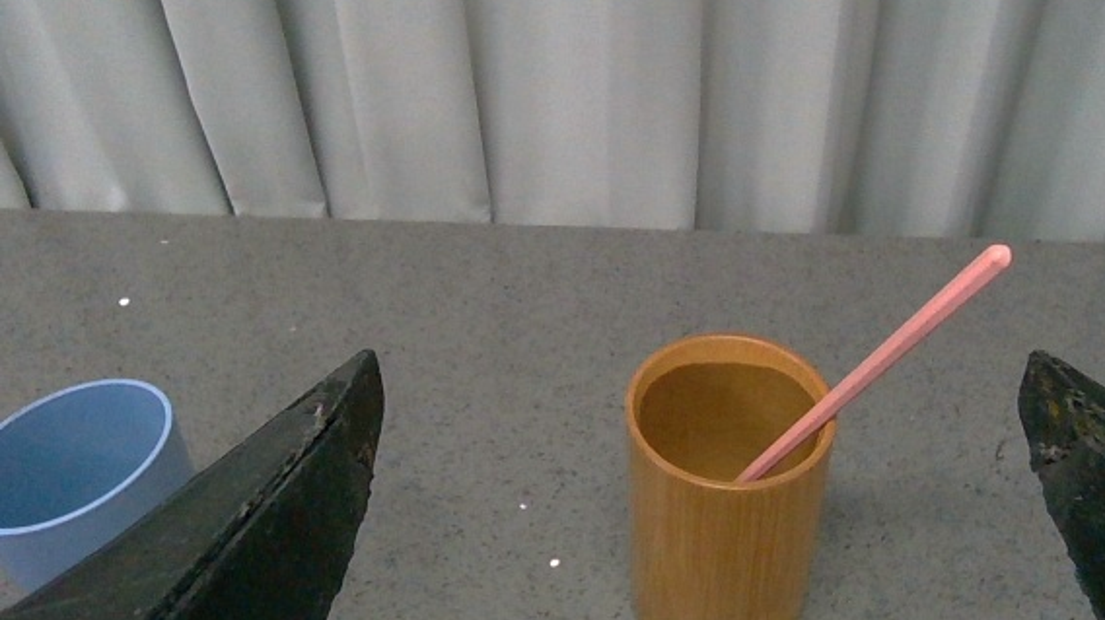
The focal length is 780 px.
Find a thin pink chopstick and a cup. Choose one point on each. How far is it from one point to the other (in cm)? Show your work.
Thin pink chopstick: at (997, 257), depth: about 24.0 cm
Cup: at (720, 547), depth: about 29.0 cm
Difference in the image plane: about 13.8 cm
Depth difference = 29.0 - 24.0 = 5.0 cm
Straight-line distance = sqrt(difference in the image plane^2 + depth difference^2) = sqrt(13.8^2 + 5.0^2) = 14.7 cm
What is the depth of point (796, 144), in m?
0.615
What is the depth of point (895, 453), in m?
0.439
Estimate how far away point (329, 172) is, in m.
0.652
